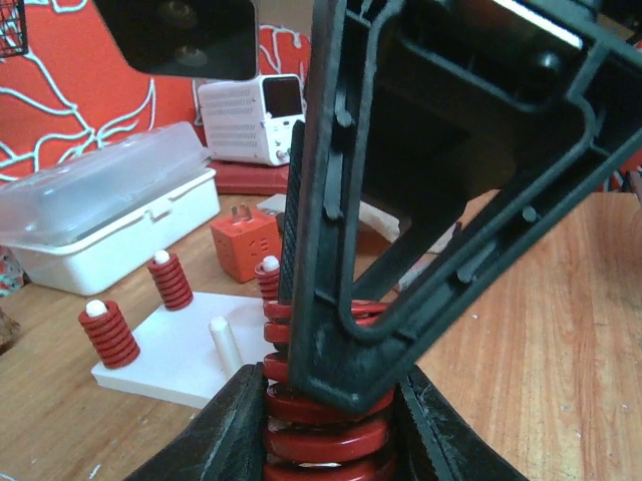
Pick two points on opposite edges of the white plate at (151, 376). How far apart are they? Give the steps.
Real span: about 13.0 cm
Edges: (134, 393), (255, 299)
Apparent span = sqrt((255 - 134)^2 + (393 - 299)^2) = 153 px
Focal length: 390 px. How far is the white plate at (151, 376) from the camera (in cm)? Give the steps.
Distance from the camera = focal length * real span / apparent span = 390 * 13.0 / 153 = 33.1 cm
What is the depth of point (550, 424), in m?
0.244
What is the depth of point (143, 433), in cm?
28.4
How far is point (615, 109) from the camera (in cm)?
6.6
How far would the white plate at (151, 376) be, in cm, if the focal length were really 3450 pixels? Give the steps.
Distance from the camera = focal length * real span / apparent span = 3450 * 13.0 / 153 = 293.1 cm
